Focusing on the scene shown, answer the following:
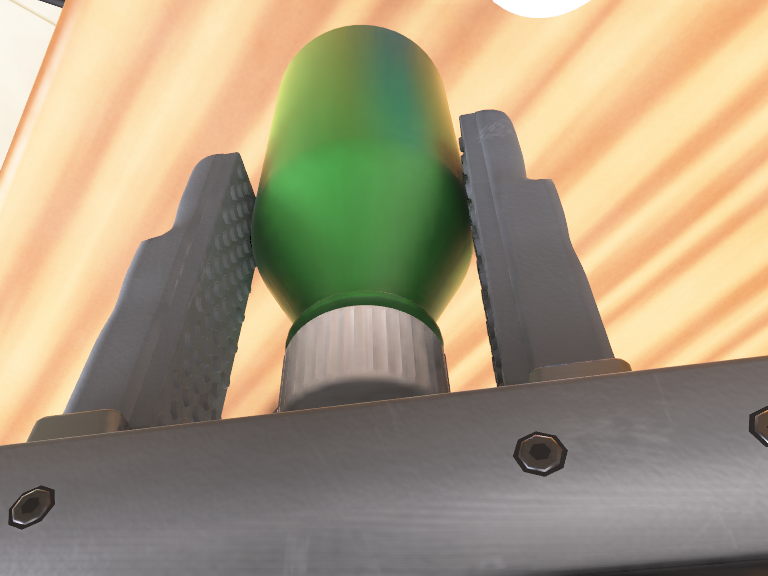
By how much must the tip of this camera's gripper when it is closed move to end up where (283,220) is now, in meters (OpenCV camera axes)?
(-0.013, 0.013, -0.022)

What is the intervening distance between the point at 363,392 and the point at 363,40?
0.106m

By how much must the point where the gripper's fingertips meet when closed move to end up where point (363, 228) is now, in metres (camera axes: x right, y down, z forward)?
(0.002, 0.015, -0.029)

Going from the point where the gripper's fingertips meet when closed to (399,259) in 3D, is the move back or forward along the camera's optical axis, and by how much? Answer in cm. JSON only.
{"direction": "back", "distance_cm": 3.0}

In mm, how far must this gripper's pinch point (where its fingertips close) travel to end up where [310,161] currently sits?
23

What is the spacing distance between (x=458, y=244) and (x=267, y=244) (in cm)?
3.8

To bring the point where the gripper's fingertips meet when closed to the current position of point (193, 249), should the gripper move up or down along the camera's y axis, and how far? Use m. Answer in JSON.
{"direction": "down", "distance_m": 0.019}

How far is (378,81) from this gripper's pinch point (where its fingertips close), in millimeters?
21

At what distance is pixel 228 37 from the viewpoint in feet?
0.890

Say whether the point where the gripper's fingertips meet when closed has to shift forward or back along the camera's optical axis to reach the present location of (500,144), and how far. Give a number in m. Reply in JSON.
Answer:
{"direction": "back", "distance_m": 0.023}

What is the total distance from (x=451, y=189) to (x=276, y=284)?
0.039 m

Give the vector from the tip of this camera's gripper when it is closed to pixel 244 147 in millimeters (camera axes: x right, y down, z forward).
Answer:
(-55, -36, 150)

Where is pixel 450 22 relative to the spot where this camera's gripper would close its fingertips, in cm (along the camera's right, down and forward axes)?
(3.2, -7.9, 11.8)

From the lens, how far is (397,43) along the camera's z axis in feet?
0.576

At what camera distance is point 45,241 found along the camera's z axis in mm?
331

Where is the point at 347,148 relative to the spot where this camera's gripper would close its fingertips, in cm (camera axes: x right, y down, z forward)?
(-0.1, -0.1, -2.2)

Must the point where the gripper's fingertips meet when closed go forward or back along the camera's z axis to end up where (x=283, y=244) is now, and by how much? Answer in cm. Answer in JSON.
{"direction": "back", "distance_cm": 2.3}

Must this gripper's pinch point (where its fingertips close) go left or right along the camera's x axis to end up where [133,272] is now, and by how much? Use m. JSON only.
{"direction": "left", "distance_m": 0.038}

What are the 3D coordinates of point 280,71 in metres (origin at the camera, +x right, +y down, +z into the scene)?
(-0.042, -0.089, 0.281)

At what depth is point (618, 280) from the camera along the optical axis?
0.358 metres
